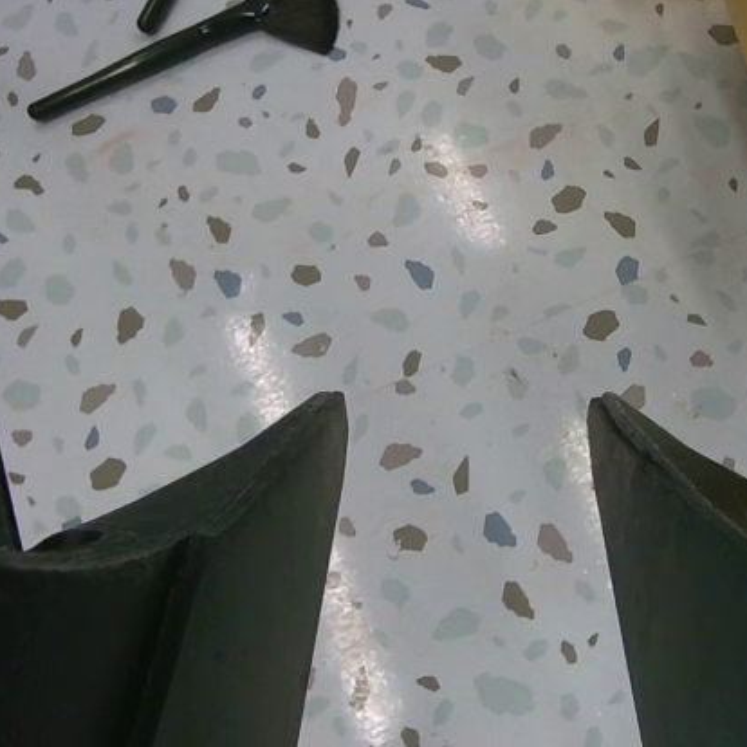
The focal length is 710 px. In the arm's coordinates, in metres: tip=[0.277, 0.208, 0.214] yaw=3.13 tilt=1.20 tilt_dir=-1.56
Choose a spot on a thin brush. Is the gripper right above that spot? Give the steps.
Thin brush: at (289, 2)
Going straight down, the gripper lands at: (490, 493)
Offset right in the picture ≈ -0.113 m
Offset up in the picture ≈ 0.279 m
Picture right, in the arm's axes = (cos(yaw), sin(yaw)) = (cos(3.13), sin(3.13)) = (-1.000, 0.012)
Picture up, in the arm's axes = (-sin(yaw), cos(yaw)) = (-0.012, -1.000)
Move = offset right * picture right + offset up * picture up = -0.113 * (-1.000, 0.012) + 0.279 * (-0.012, -1.000) = (0.110, -0.280) m
Goal = tip + move = (0.277, 0.208) + (0.110, -0.280) = (0.387, -0.072) m
Length of the move = sqrt(0.110^2 + (-0.280)^2) = 0.301 m
Lined up (within 0.02 m)? 0.301 >= 0.02, so no
